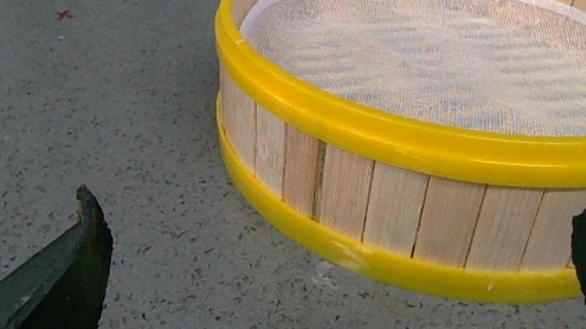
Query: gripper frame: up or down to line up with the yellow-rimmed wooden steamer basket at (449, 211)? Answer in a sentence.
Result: It's down in the gripper's frame.
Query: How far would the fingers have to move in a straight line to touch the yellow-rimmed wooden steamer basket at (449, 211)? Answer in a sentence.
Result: I estimate 88 mm.
